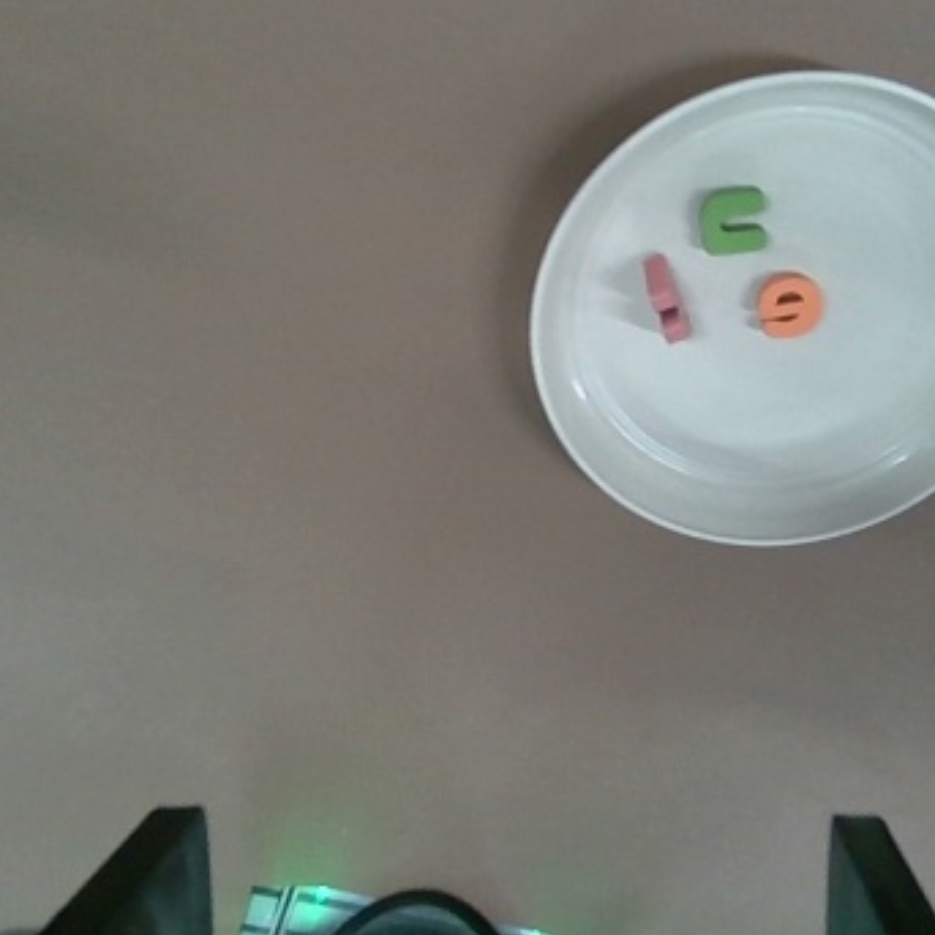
Query: For the beige plate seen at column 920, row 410, what's the left/right correction for the gripper?
Result: Around 14.9 cm to the right.
Query: depth from camera for the beige plate
Result: Roughly 44.4 cm from the viewpoint.
Query: How far is the beige plate displaced vertically from the end effector's aim, in the end effector frame?
Result: Target offset 4.5 cm up.
